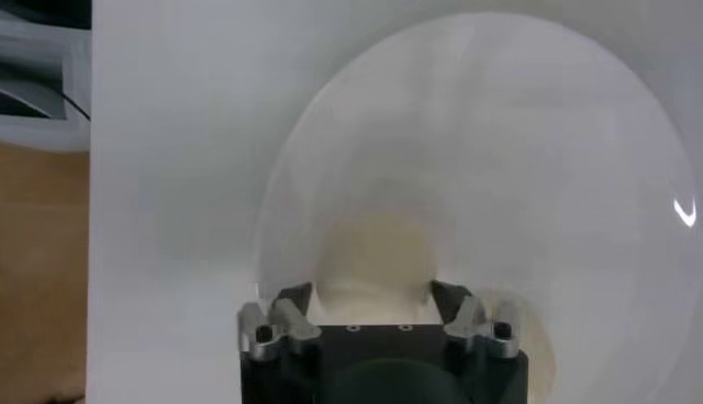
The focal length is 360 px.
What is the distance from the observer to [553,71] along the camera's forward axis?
0.800 ft

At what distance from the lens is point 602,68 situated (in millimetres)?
243

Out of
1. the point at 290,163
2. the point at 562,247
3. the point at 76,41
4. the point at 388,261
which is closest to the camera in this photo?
the point at 290,163

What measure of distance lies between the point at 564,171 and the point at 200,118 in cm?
25.3

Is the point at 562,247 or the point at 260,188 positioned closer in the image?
the point at 260,188

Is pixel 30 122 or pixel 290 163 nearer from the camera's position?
pixel 290 163

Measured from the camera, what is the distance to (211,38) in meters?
0.227

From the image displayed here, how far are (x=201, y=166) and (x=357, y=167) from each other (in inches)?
3.92

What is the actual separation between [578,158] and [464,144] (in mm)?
88

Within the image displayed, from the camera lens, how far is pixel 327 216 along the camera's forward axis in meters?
0.235

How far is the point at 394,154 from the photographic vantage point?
9.45 inches

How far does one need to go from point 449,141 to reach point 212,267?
17.8 centimetres

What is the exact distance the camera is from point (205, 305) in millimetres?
235

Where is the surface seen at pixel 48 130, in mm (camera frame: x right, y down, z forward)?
(-588, -151, 689)

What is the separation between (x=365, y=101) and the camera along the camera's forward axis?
22.6cm

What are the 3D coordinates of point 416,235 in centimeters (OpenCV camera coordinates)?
(4.2, 1.8, 24.6)

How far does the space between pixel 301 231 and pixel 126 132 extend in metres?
0.125

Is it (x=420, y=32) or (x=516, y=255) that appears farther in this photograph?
(x=516, y=255)

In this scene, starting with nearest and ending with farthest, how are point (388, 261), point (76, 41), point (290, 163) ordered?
point (290, 163) < point (388, 261) < point (76, 41)

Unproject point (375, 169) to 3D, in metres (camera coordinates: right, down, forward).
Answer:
(0.014, -0.026, 0.239)

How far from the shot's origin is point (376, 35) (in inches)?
9.48

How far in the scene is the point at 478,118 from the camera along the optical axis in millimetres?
246

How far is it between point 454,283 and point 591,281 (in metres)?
0.109
